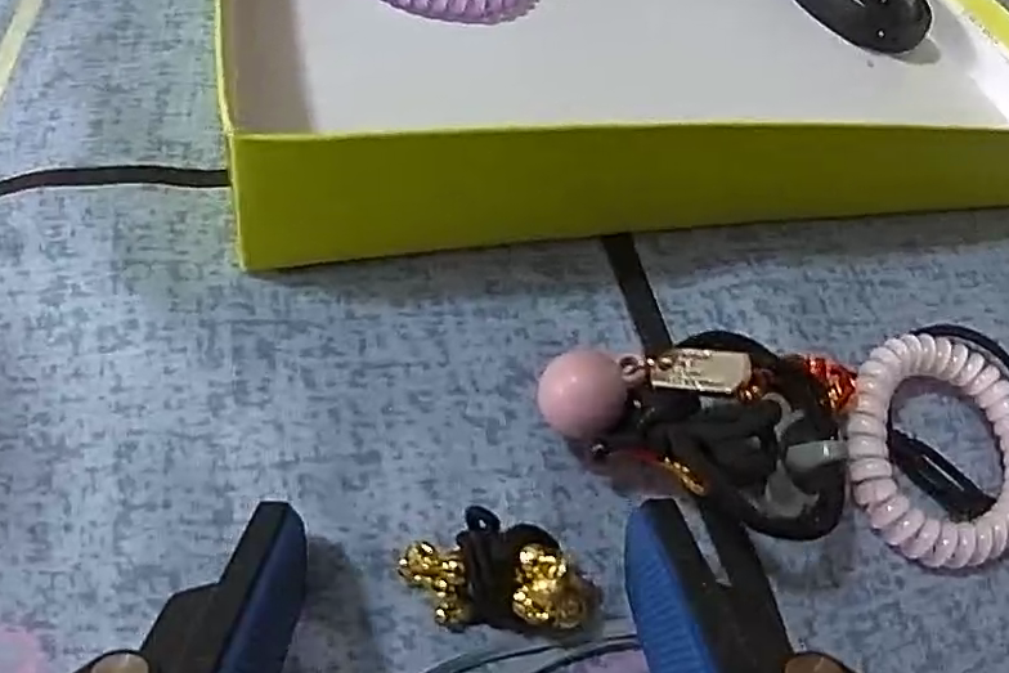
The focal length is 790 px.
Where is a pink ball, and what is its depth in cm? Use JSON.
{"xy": [584, 396], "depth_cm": 12.9}
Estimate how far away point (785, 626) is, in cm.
11.9
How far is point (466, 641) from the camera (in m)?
0.12
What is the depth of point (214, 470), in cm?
13.0
